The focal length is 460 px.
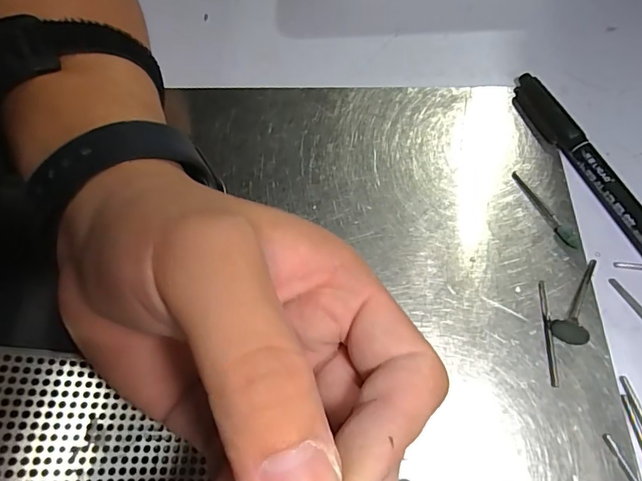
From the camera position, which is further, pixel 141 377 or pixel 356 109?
pixel 356 109

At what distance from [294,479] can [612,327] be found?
0.165 metres

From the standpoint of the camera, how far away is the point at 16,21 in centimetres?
17.9

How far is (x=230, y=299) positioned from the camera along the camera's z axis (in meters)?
0.101

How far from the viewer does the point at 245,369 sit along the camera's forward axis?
0.095 meters

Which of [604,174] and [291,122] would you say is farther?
[291,122]

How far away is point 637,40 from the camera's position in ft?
0.820

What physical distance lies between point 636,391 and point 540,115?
0.132 metres

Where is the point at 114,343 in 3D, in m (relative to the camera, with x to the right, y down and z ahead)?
(-0.064, 0.031, 0.145)

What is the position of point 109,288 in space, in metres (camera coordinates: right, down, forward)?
(-0.054, 0.012, 0.118)

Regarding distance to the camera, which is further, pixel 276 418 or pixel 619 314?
pixel 619 314

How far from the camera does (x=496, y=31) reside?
257 millimetres

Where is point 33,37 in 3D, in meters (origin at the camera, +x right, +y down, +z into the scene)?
(-0.116, -0.083, 0.178)

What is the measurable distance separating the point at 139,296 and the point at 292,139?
143mm

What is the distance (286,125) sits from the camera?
0.789 feet

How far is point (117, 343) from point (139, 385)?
0.051ft

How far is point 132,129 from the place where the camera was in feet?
0.536

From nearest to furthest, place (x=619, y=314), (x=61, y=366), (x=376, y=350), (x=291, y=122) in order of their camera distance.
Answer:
(x=376, y=350), (x=61, y=366), (x=619, y=314), (x=291, y=122)

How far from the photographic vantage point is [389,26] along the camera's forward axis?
0.264 meters

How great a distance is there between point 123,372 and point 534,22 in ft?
0.908

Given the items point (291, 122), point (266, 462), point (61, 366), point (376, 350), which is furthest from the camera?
point (291, 122)

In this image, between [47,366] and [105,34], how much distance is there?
0.138 metres

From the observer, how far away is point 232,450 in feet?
0.312
